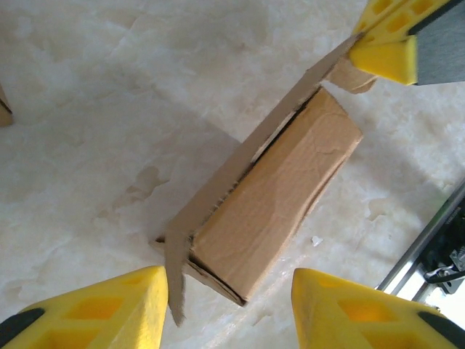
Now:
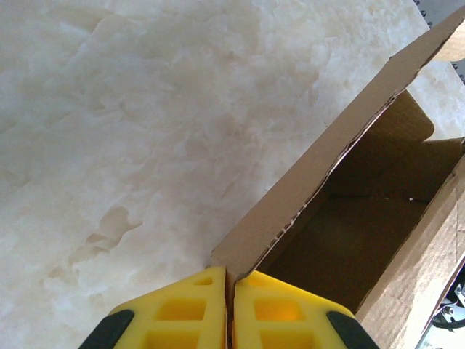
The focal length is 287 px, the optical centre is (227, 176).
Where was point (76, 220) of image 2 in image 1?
[118, 175]
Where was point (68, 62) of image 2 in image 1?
[112, 52]
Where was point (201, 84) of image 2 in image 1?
[218, 70]
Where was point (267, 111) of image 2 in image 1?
[274, 93]
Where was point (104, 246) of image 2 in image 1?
[139, 196]
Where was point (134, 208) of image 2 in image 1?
[163, 167]
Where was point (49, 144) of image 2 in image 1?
[97, 115]
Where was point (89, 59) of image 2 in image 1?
[127, 49]
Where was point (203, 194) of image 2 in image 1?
[219, 159]
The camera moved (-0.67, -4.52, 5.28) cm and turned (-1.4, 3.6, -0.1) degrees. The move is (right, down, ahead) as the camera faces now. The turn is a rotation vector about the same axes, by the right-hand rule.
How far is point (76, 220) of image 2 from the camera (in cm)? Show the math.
Same point in image 1: (118, 175)
Lens distortion: small
With the camera's turn undone = (118, 175) rotated by (1.4, -3.6, 0.1) degrees = (97, 168)
Parallax in y = 168 − 220 = -52 px
Pixels from centre = 168 − 176 = -8 px
Depth = (focal length × move down − pixels from centre × move ahead) / parallax = (287 × (-4.52) − (-8) × 5.28) / (-52) = (-1297.24 − (-42.24)) / (-52) = -1255 / (-52) = 24.1 cm
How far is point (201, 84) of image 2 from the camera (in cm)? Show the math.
Same point in image 1: (218, 70)
Lens distortion: small
With the camera's turn undone = (218, 70) rotated by (1.4, -3.6, 0.1) degrees = (200, 61)
Parallax in y = 61 − 84 = -23 px
Pixels from centre = 61 − 176 = -115 px
Depth = (focal length × move down − pixels from centre × move ahead) / parallax = (287 × (-4.52) − (-115) × 5.28) / (-23) = (-1297.24 − (-607.2)) / (-23) = -690.04 / (-23) = 30.0 cm
